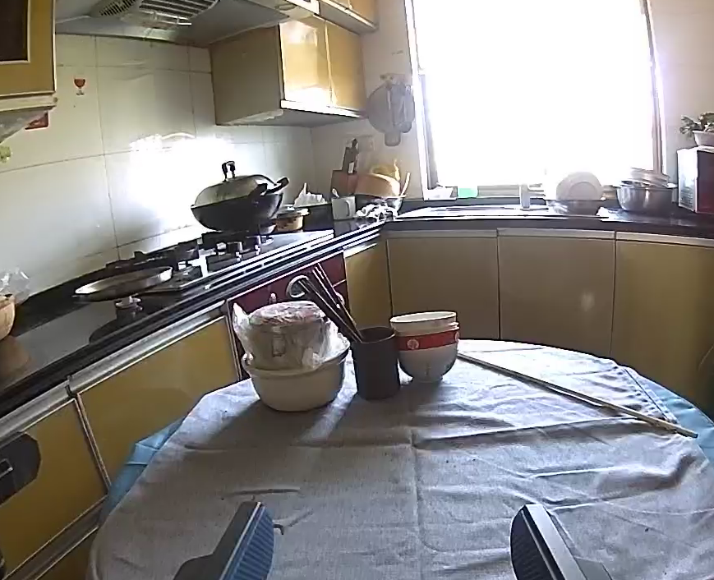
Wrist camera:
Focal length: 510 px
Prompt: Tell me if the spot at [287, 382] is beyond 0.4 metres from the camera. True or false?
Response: true

